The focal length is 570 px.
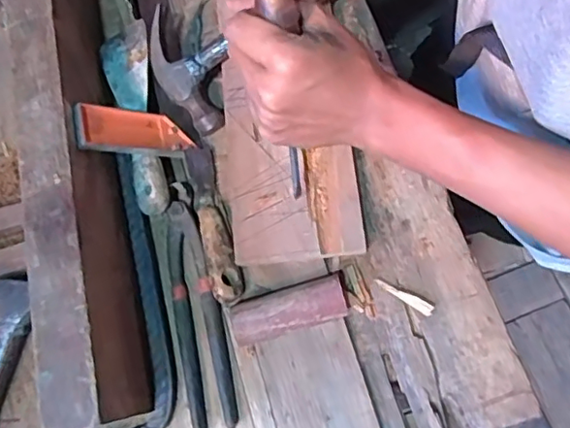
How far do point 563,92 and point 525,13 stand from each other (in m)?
0.057

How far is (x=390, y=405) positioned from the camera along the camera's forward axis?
51.2 cm

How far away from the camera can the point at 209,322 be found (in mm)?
524

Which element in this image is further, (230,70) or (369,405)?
(230,70)

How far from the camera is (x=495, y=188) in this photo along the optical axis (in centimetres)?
38.1

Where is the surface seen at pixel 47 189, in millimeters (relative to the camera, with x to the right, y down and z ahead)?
(-190, -21, 466)

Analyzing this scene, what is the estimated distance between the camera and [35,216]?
463 mm

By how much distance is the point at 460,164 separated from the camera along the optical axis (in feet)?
1.249

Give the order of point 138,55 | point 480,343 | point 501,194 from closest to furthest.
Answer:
point 501,194 → point 480,343 → point 138,55

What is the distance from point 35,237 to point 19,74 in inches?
5.82

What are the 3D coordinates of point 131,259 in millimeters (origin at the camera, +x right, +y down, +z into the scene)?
(-140, 40, 537)

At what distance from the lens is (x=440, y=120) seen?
0.380 meters

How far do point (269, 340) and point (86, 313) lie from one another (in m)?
0.161

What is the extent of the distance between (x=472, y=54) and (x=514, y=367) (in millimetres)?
274

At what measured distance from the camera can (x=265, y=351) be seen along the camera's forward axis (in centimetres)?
52.4

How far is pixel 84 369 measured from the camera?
43.0cm

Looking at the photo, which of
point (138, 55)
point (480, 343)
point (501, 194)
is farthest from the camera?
point (138, 55)

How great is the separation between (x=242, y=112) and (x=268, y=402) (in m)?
0.268

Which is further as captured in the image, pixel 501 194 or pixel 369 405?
pixel 369 405

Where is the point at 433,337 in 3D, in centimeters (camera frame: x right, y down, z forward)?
(13.2, 10.7, 50.8)

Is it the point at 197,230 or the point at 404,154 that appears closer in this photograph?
the point at 404,154

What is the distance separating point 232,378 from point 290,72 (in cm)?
28.6

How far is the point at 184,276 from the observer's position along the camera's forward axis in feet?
1.799
